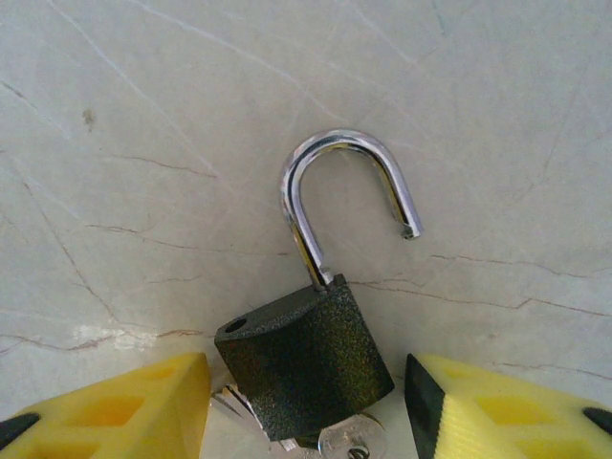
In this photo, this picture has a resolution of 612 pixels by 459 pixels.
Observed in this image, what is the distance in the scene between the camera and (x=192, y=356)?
8.6 cm

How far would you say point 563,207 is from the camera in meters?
0.083

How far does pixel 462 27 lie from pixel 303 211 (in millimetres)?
50

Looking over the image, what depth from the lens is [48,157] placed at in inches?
3.30

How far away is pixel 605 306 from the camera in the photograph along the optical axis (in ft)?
0.288

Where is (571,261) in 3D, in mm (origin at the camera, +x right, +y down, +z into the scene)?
(62, 7, 86)

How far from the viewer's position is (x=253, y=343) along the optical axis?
0.078 meters

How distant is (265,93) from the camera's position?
0.079 meters

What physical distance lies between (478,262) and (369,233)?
0.026 m

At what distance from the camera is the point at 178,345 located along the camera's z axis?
93 mm

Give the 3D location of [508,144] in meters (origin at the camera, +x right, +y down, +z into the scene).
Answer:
(0.044, -0.018, 0.080)

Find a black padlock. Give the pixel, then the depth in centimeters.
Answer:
[298,346], 7.7 centimeters

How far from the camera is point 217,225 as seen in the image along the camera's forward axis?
8.6 cm

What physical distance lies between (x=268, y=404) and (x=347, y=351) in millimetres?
21

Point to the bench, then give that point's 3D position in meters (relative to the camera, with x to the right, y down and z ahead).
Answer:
(143, 115), at (-0.034, -0.025, 0.081)

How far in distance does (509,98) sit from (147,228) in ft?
0.276
